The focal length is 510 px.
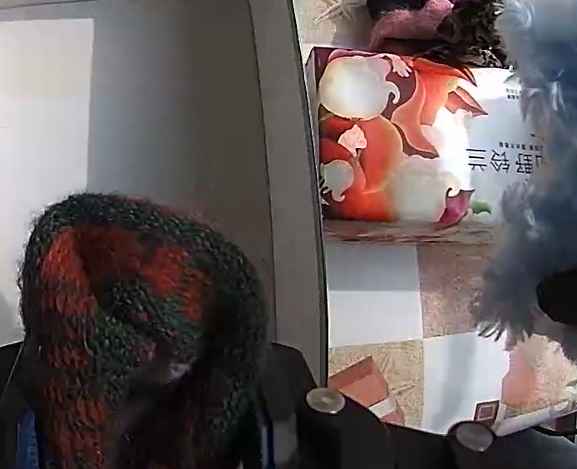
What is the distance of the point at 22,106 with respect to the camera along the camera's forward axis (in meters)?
0.28

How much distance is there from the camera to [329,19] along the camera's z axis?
1.081ft

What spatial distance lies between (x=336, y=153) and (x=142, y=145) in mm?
118

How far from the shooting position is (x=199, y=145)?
296 mm

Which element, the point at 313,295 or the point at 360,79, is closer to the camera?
the point at 313,295

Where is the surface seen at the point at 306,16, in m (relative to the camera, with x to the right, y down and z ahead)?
(0.018, -0.146, 0.327)

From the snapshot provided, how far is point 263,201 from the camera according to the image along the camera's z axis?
0.980 ft

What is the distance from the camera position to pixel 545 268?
150 mm

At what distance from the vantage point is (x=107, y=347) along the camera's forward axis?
7.7 centimetres

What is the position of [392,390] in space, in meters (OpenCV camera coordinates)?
(0.066, 0.093, 0.296)

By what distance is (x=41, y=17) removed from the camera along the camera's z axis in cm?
28.6

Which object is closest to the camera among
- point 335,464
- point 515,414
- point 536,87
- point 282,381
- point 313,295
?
point 335,464

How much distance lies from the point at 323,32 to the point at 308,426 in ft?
0.97

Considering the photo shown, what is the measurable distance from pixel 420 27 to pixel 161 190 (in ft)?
0.62

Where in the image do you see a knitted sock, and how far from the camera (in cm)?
(144, 358), 7.9 cm

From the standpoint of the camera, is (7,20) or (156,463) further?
(7,20)

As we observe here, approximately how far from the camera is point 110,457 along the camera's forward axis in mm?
78

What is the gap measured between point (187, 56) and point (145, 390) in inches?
10.38
